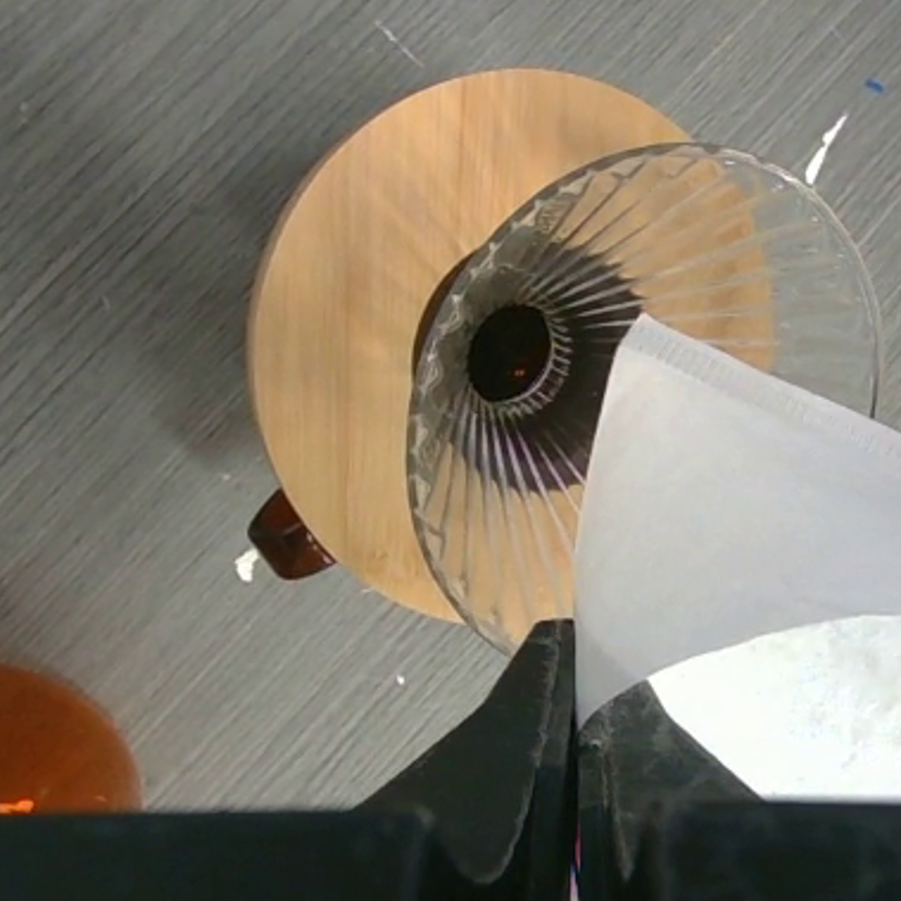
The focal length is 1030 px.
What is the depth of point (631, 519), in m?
0.14
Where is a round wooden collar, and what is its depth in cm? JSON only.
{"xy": [402, 200], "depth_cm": 20.2}
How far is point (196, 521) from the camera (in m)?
0.29
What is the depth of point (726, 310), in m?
0.24
